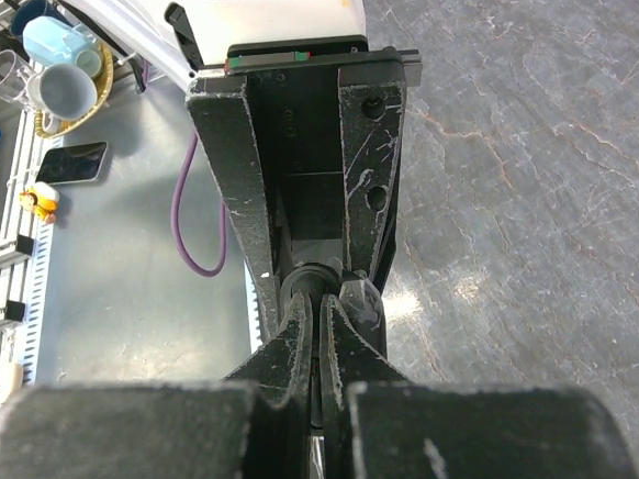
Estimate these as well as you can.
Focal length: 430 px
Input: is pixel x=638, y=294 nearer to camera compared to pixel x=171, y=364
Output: Yes
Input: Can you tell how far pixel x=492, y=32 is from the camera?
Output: 51.2 centimeters
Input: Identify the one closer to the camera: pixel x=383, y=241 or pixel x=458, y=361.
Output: Pixel x=383, y=241
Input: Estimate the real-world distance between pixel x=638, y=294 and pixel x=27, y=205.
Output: 81.3 centimeters
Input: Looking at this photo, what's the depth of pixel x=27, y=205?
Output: 68.3 centimeters
